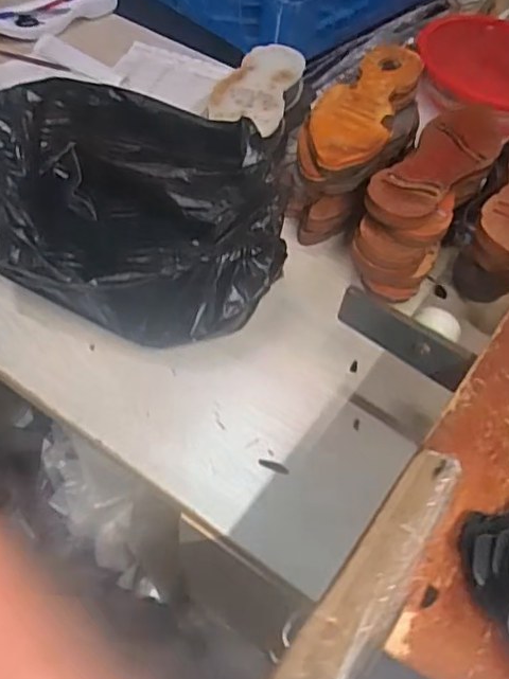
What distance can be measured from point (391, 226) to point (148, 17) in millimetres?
792

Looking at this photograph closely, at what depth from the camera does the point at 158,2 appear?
124.6 cm

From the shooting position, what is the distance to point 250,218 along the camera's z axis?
59.5 centimetres

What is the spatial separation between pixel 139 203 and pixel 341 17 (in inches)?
32.34

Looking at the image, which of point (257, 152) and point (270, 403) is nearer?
point (257, 152)

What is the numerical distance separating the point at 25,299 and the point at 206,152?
27.9 cm

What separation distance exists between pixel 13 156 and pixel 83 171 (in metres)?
0.119

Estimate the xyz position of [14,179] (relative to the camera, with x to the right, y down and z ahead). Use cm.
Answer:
(-26.3, -17.9, 67.7)

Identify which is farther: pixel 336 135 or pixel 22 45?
pixel 22 45

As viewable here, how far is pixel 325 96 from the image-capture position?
31.18 inches

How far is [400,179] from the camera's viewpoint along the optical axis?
2.417 ft

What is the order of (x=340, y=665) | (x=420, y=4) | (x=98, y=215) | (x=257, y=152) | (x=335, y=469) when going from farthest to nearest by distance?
(x=420, y=4), (x=98, y=215), (x=335, y=469), (x=257, y=152), (x=340, y=665)

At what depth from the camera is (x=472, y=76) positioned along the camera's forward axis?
5.516ft

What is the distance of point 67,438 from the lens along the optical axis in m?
1.170

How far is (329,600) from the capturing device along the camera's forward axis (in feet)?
1.315

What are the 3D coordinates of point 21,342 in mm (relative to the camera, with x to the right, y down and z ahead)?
(-265, -2, 724)

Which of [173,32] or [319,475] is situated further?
[173,32]

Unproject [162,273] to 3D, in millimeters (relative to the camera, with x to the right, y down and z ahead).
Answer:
(-94, -71, 641)

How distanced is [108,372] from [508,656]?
465 millimetres

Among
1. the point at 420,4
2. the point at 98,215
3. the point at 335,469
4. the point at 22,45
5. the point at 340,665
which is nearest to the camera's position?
the point at 340,665

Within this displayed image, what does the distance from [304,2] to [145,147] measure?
0.594m

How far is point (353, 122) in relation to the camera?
2.495 ft

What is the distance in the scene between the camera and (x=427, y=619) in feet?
1.379
